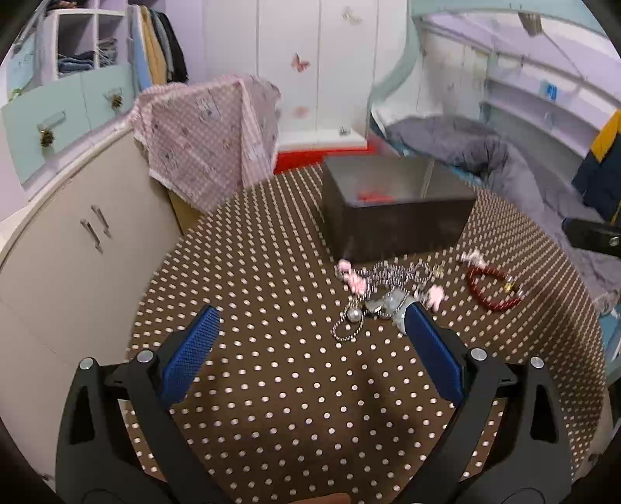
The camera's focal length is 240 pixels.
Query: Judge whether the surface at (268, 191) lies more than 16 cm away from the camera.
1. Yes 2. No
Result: 1
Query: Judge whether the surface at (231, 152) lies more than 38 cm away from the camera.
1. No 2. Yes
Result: 2
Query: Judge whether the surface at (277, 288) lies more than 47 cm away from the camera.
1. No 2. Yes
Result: 1
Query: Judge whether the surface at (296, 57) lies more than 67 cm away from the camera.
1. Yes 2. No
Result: 1
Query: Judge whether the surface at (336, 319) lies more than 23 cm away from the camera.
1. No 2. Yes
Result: 1
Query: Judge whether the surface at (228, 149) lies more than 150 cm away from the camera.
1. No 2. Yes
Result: 1
